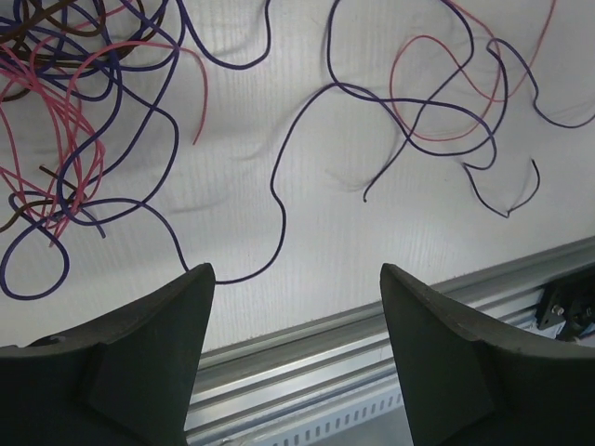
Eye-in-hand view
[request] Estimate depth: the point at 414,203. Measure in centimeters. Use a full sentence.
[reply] The point at 414,203 is at a depth of 27.9 centimeters.
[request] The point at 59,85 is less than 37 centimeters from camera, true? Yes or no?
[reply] Yes.
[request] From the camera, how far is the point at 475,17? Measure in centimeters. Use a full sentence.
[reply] Relative to the camera, the point at 475,17 sits at a depth of 22.7 centimeters.
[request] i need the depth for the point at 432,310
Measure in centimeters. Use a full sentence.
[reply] From the lens, the point at 432,310 is about 9.4 centimeters away.
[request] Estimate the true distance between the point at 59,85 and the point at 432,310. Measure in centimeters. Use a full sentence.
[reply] The distance from the point at 59,85 to the point at 432,310 is 17.9 centimeters.
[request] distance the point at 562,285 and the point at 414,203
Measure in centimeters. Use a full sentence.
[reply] The distance of the point at 562,285 from the point at 414,203 is about 26.4 centimeters.
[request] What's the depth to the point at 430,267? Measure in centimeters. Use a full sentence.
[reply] From the viewpoint of this photo, the point at 430,267 is 32.3 centimeters away.
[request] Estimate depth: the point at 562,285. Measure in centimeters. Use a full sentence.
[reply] From the viewpoint of this photo, the point at 562,285 is 41.1 centimeters away.
